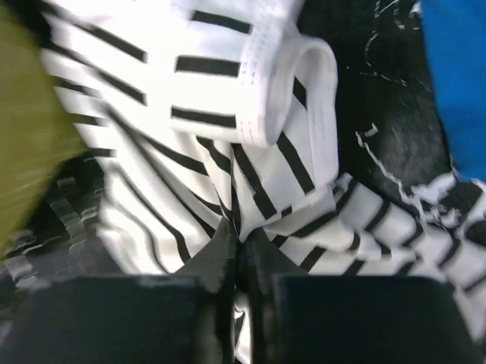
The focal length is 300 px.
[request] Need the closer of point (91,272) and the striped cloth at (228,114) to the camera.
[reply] the striped cloth at (228,114)
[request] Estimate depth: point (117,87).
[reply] 13.6 cm
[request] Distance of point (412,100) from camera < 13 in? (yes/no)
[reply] yes
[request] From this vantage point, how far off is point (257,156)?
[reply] 12.1 cm
